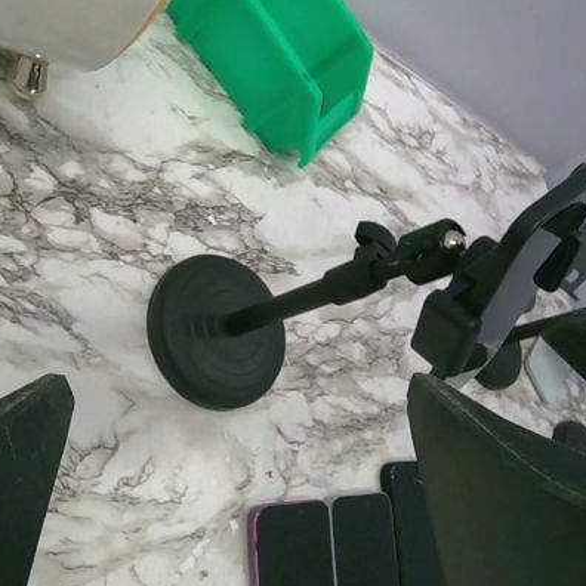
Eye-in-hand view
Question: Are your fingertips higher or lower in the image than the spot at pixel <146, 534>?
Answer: higher

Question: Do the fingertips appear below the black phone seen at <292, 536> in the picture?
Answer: no

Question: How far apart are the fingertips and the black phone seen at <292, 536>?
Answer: 0.290 metres

